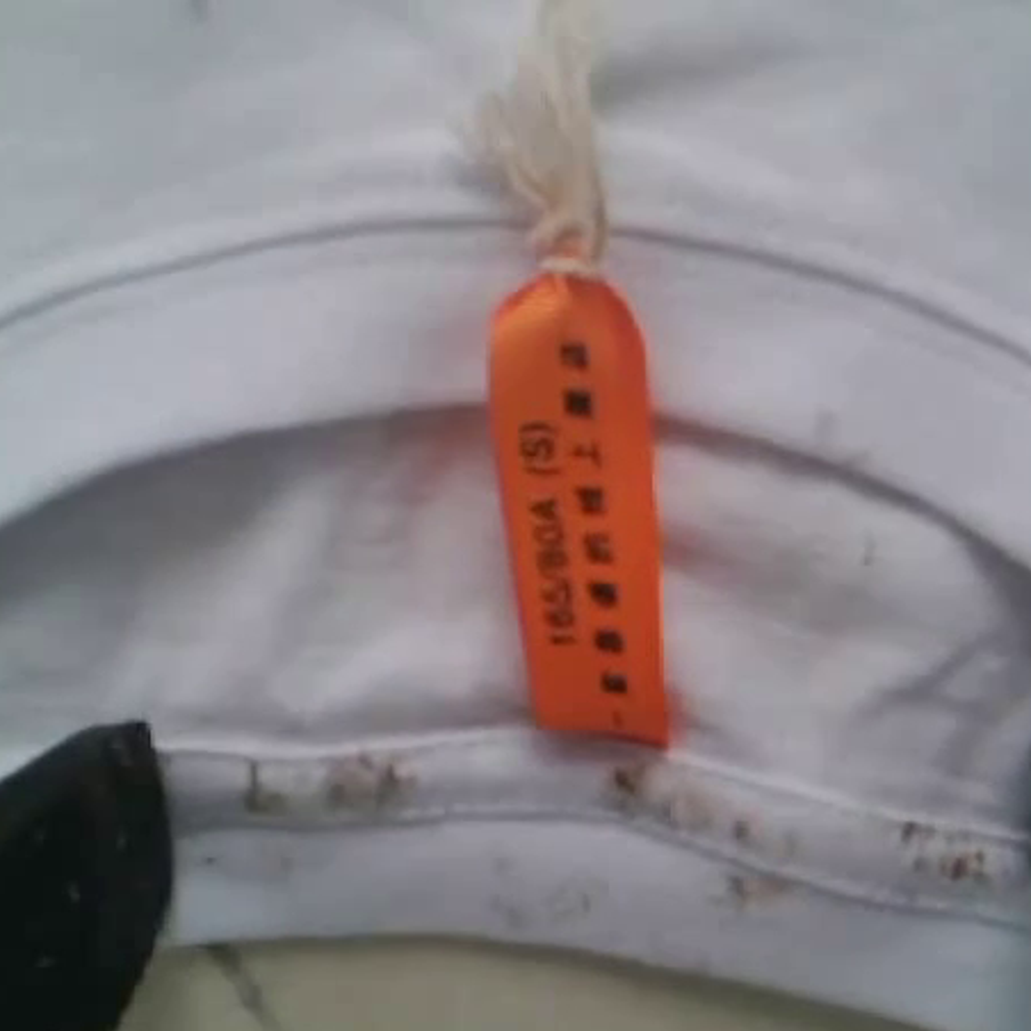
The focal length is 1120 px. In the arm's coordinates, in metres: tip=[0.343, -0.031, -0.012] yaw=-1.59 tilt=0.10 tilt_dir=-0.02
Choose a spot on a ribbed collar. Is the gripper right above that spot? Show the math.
Ribbed collar: pixel (614, 799)
Spot straight below the gripper: (601, 783)
Error right in the image ≈ 0.001 m
Error up in the image ≈ -0.002 m
Image right, in the arm's axes = (cos(yaw), sin(yaw)) = (cos(-1.59), sin(-1.59)) = (-0.019, -1.000)
Image up, in the arm's axes = (-sin(yaw), cos(yaw)) = (1.000, -0.019)
Move = error right · image right + error up · image up = 0.001 · (-0.019, -1.000) + (-0.002) · (1.000, -0.019) = (-0.002, -0.001) m
Target = tip + move = (0.343, -0.031) + (-0.002, -0.001) = (0.341, -0.032) m
Distance to move = √((-0.002)² + (-0.001)²) = 0.002 m
Lined up (within 0.02 m)? 0.002 < 0.02, so yes
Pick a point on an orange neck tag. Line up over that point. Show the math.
Orange neck tag: pixel (585, 509)
Spot straight below the gripper: (601, 783)
Error right in the image ≈ -0.003 m
Error up in the image ≈ 0.032 m
Image right, in the arm's axes = (cos(yaw), sin(yaw)) = (cos(-1.59), sin(-1.59)) = (-0.019, -1.000)
Image up, in the arm's axes = (-sin(yaw), cos(yaw)) = (1.000, -0.019)
Move = error right · image right + error up · image up = -0.003 · (-0.019, -1.000) + 0.032 · (1.000, -0.019) = (0.032, 0.002) m
Target = tip + move = (0.343, -0.031) + (0.032, 0.002) = (0.375, -0.029) m
Distance to move = √(0.032² + 0.002²) = 0.032 m
Lined up before moving (within 0.02 m)? 0.032 ≥ 0.02, so no
